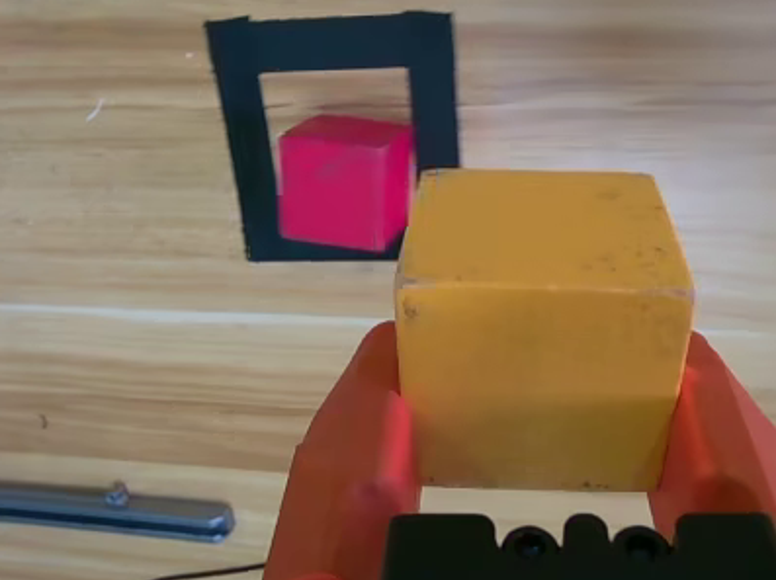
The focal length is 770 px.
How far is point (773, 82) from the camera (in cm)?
28.1
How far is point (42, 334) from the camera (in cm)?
38.8
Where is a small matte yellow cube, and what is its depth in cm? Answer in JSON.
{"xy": [544, 288], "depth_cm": 10.9}
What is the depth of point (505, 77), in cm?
29.6
